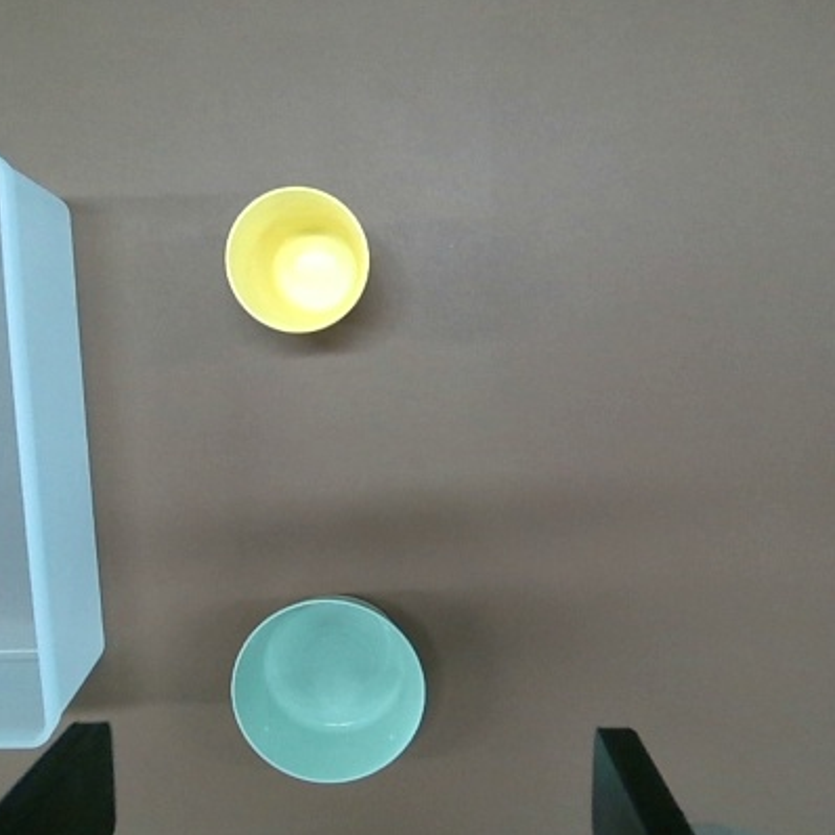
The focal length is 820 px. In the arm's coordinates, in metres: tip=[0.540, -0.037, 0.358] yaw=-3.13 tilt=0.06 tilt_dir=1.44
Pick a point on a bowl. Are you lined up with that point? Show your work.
Bowl: pixel (330, 691)
Where the gripper would land: (398, 445)
Gap right in the image ≈ -0.050 m
Gap up in the image ≈ -0.168 m
Image right, in the arm's axes = (cos(yaw), sin(yaw)) = (cos(-3.13), sin(-3.13)) = (-1.000, -0.012)
Image up, in the arm's axes = (-sin(yaw), cos(yaw)) = (0.012, -1.000)
Move = gap right × image right + gap up × image up = -0.050 × (-1.000, -0.012) + (-0.168) × (0.012, -1.000) = (0.048, 0.169) m
Target = tip + move = (0.540, -0.037) + (0.048, 0.169) = (0.588, 0.132) m
Length of the move = √(0.048² + 0.169²) = 0.176 m
Lined up (within 0.02 m)? 0.176 ≥ 0.02, so no
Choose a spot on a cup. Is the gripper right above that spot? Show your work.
Cup: pixel (294, 259)
Where the gripper would land: (398, 445)
Gap right in the image ≈ -0.062 m
Gap up in the image ≈ 0.119 m
Image right, in the arm's axes = (cos(yaw), sin(yaw)) = (cos(-3.13), sin(-3.13)) = (-1.000, -0.012)
Image up, in the arm's axes = (-sin(yaw), cos(yaw)) = (0.012, -1.000)
Move = gap right × image right + gap up × image up = -0.062 × (-1.000, -0.012) + 0.119 × (0.012, -1.000) = (0.063, -0.118) m
Target = tip + move = (0.540, -0.037) + (0.063, -0.118) = (0.603, -0.155) m
Length of the move = √(0.063² + (-0.118)²) = 0.134 m
Lined up (within 0.02 m)? 0.134 ≥ 0.02, so no
